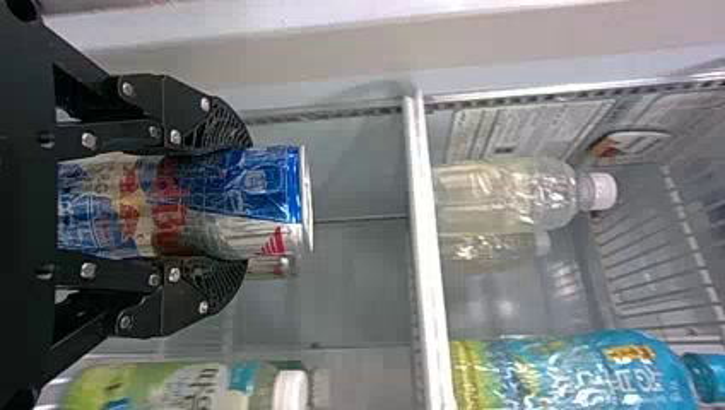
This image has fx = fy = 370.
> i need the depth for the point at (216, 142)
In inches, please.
~5.9 inches
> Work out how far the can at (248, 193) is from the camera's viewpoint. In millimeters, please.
~144 millimeters
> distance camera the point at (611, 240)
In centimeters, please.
~52.0 centimeters
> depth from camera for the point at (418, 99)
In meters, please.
~0.278 meters
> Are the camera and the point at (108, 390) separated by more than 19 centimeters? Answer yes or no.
yes
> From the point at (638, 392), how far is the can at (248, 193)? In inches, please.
~10.5 inches
